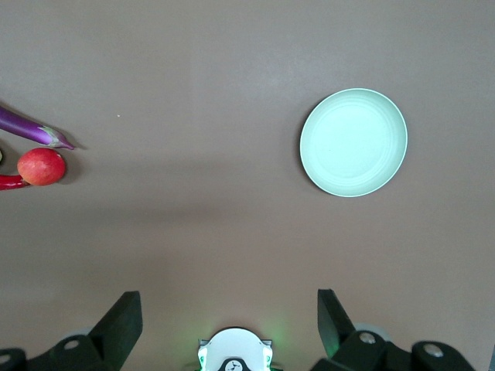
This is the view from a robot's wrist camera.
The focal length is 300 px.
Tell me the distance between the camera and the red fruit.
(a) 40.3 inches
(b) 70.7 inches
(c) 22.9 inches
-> c
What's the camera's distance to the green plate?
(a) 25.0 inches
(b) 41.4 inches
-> a
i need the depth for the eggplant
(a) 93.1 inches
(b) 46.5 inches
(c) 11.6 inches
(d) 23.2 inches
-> d
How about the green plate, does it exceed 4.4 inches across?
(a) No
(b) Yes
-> b
